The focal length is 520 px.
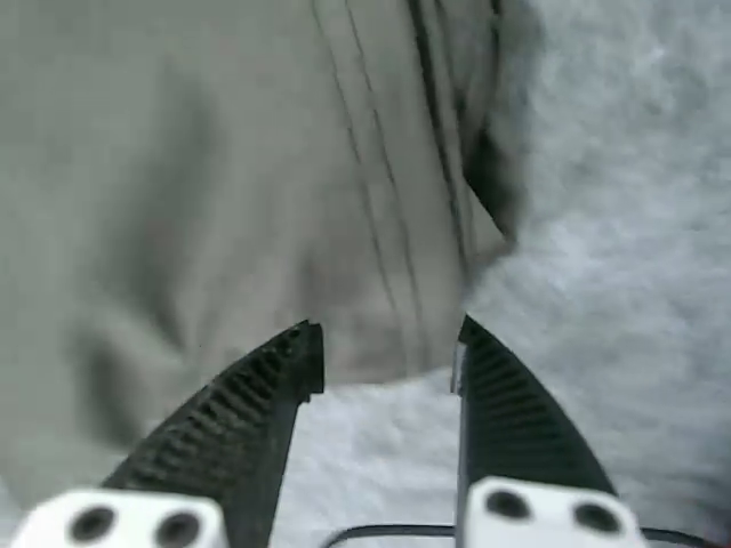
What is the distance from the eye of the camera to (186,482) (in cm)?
8.2

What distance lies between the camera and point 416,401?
0.179m

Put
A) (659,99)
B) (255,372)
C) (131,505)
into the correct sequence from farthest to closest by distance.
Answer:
(659,99), (255,372), (131,505)

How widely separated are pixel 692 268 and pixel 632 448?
69 mm

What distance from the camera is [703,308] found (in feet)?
0.509

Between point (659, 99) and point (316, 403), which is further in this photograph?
point (316, 403)

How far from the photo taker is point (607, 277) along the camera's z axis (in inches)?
6.00

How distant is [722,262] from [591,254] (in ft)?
0.120

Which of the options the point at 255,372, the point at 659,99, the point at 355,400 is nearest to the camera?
the point at 255,372

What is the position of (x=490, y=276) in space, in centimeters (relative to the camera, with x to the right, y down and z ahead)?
(3.9, 0.3, 15.5)

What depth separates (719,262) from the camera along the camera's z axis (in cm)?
14.8

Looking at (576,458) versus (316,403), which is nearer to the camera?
(576,458)

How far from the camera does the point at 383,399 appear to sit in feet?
0.590

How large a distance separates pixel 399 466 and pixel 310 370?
9.0cm

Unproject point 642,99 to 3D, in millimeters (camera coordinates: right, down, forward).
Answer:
(71, -42, 130)

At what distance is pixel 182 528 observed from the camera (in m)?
0.074

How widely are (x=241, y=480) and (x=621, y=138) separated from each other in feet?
0.398

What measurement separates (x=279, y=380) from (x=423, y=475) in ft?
0.361

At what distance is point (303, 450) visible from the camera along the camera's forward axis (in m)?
0.193

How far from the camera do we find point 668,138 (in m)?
0.134

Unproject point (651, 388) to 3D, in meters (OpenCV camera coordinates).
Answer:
(0.095, 0.039, 0.169)

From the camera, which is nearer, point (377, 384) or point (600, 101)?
point (600, 101)

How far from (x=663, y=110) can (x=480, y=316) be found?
0.074m
